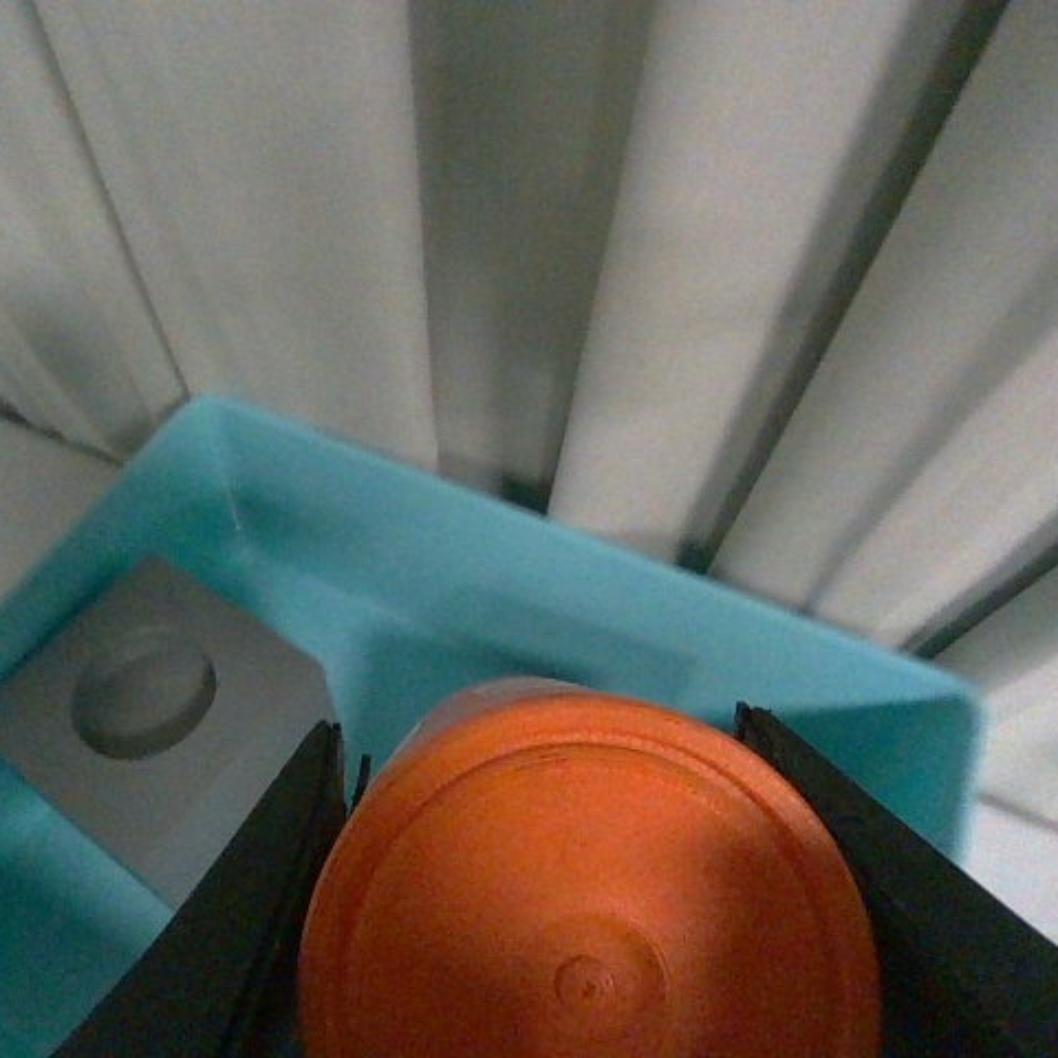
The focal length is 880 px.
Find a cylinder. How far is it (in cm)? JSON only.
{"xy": [587, 871], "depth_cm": 7.1}
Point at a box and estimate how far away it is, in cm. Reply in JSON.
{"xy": [391, 532], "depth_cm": 36.6}
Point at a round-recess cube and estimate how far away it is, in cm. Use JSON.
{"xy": [142, 710], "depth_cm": 31.1}
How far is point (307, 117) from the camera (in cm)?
23.2
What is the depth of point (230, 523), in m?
0.417
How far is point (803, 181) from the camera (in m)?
0.195
